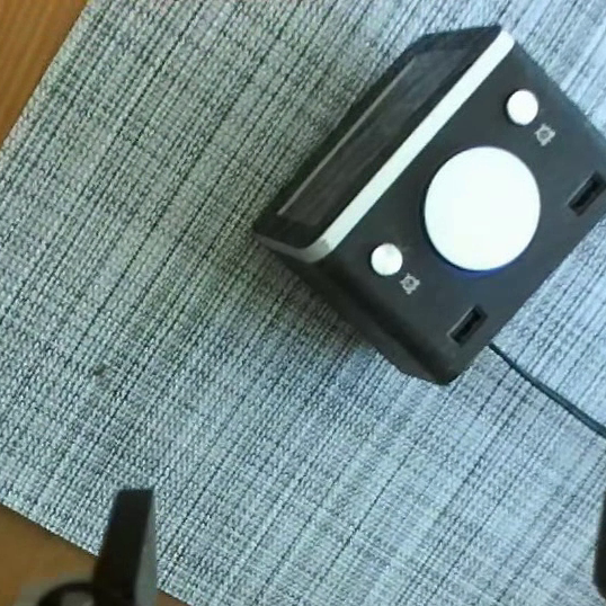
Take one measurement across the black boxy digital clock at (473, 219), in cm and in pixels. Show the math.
Actual span ≈ 9.9 cm
Endpoints: (351, 107), (541, 281)
Span in the image = sqrt((541 - 351)^2 + (281 - 107)^2) = 258 px
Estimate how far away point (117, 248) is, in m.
0.332
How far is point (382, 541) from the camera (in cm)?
37.0
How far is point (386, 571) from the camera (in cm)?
37.3
